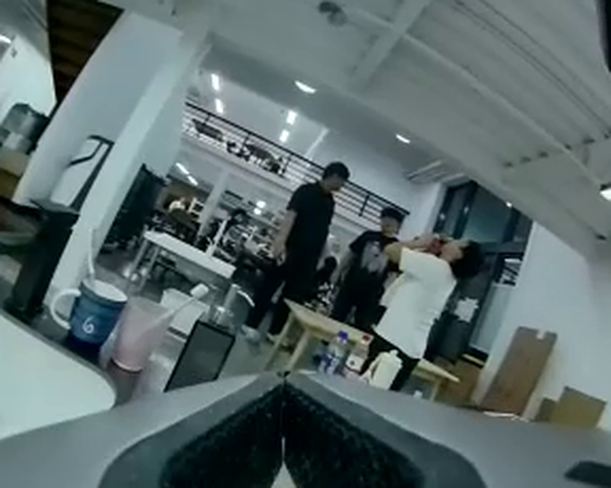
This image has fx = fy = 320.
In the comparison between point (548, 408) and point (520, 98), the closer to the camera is point (520, 98).
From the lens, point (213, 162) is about 4.95 m away.
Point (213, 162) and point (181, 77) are 2.57 m apart.
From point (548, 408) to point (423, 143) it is 3.33 m.
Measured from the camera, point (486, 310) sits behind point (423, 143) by 2.41 m.
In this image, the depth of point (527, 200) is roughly 3.09 m.
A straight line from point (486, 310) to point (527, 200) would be 2.86 m long.
